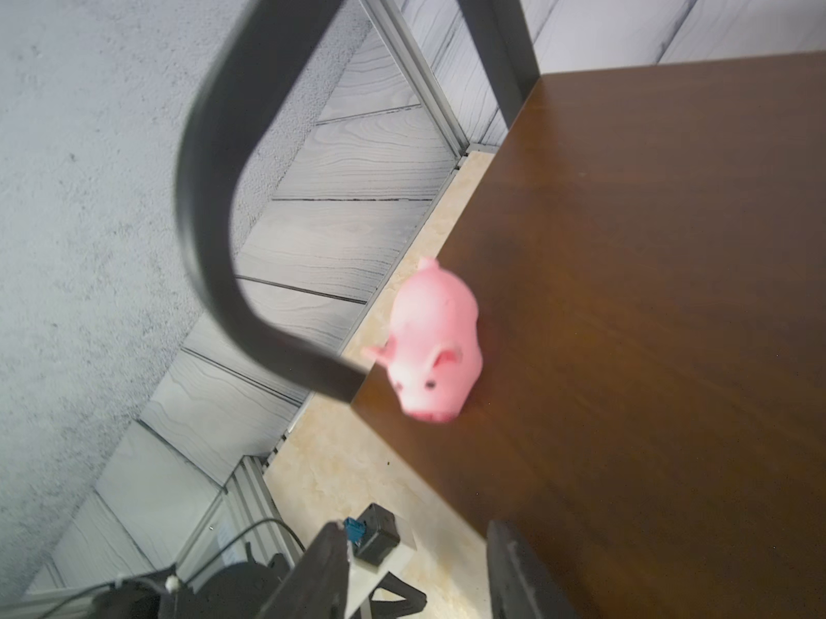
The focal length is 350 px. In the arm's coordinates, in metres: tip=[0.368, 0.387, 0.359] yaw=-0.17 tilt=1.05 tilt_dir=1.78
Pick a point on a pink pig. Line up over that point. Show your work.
Pink pig: pixel (431, 353)
Going straight down, the gripper lands at: (461, 524)
Gap right in the picture ~ 0.006 m (as if seen from straight overhead; perspective puts the point's pixel left of the landing spot)
Gap up in the picture ~ 0.042 m
Picture right, in the arm's axes = (cos(yaw), sin(yaw)) = (cos(-0.17), sin(-0.17)) = (0.986, -0.169)
Picture up, in the arm's axes = (-sin(yaw), cos(yaw)) = (0.169, 0.986)
Move = gap right * picture right + gap up * picture up = 0.006 * (0.986, -0.169) + 0.042 * (0.169, 0.986) = (0.013, 0.040) m
Goal = tip + move = (0.368, 0.387) + (0.013, 0.040) = (0.381, 0.427) m
Length of the move = sqrt(0.013**2 + 0.040**2) = 0.042 m
Lined up before the move (within 0.02 m)? 0.042 >= 0.02, so no
